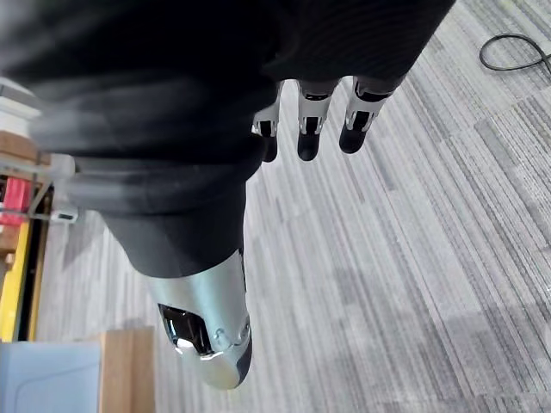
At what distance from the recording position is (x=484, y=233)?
506mm

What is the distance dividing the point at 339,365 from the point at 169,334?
2.189 feet

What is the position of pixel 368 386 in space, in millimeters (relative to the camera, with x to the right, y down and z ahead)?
(220, 379, 574)

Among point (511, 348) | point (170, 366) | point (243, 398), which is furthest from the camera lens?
point (170, 366)

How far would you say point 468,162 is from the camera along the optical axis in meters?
0.548

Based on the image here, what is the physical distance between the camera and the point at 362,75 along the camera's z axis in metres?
0.079

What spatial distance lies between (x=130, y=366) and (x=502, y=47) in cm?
154.3

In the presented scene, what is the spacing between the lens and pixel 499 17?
563 millimetres

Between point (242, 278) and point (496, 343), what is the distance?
604 mm

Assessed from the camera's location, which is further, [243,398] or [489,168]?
[243,398]

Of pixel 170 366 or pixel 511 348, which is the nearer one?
pixel 511 348

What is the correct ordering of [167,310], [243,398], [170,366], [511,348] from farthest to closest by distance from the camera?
1. [170,366]
2. [243,398]
3. [511,348]
4. [167,310]

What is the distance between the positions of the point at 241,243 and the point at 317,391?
728 millimetres

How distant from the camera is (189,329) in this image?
0.072 metres

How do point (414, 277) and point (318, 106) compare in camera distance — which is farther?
point (414, 277)

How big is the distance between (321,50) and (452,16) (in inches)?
32.98

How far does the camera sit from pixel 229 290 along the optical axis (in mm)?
73

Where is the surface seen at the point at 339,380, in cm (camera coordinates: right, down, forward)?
(16.7, 39.2, 61.6)

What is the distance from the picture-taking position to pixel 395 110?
66.5 centimetres

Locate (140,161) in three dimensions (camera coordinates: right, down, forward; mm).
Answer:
(-25, -11, 51)

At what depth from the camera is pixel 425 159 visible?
599 mm

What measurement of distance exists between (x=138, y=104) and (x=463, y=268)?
2.081 feet

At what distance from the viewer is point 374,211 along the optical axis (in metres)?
0.644
